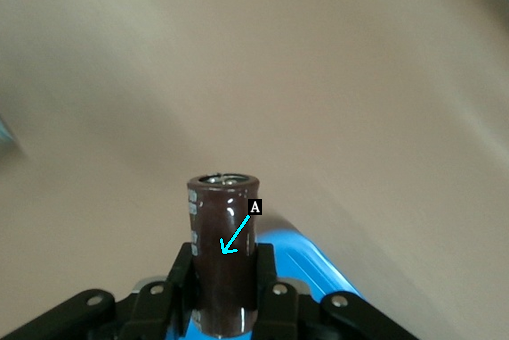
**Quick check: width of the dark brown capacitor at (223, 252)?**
roughly 2.6 cm

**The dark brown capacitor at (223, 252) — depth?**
roughly 13.4 cm

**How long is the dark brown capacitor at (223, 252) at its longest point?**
roughly 6.6 cm

